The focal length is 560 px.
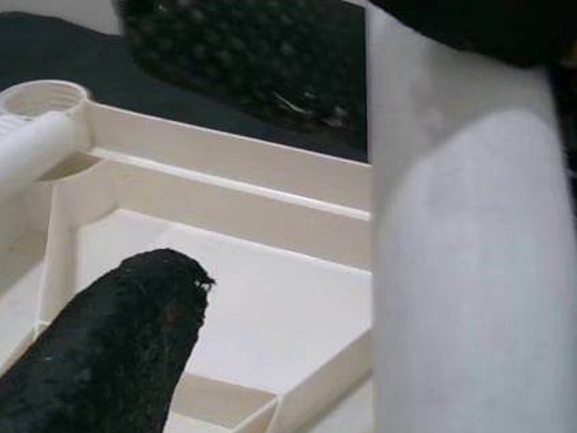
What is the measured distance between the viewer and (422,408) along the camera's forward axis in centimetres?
7.0

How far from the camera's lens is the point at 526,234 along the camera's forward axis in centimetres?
7.5

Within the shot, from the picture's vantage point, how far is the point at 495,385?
2.64 inches

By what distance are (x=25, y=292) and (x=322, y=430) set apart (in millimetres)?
145

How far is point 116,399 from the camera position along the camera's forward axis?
0.231ft

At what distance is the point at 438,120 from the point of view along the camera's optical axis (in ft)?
0.28

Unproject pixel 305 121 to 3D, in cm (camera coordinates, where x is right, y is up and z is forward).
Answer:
(0.4, 1.9, 11.0)

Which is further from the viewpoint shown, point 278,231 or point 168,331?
point 278,231

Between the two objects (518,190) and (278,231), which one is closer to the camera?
(518,190)

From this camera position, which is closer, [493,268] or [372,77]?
[493,268]

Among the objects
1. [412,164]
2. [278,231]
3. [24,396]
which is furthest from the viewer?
[278,231]

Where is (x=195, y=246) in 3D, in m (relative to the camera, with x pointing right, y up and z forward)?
(-0.048, -0.016, 0.300)

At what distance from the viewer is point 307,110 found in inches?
4.29

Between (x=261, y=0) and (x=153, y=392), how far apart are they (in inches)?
2.92

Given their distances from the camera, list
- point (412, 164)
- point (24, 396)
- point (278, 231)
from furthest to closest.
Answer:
point (278, 231)
point (412, 164)
point (24, 396)

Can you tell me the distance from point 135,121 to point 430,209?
27.6 cm

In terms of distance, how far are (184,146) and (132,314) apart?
25.8cm

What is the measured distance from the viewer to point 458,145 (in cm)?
8.1

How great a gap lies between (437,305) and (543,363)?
0.01 m

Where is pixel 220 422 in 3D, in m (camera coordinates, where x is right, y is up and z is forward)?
(-0.025, -0.077, 0.211)

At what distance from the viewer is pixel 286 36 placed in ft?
0.36

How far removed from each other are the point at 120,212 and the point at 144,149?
4.2cm

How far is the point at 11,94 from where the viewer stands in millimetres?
354
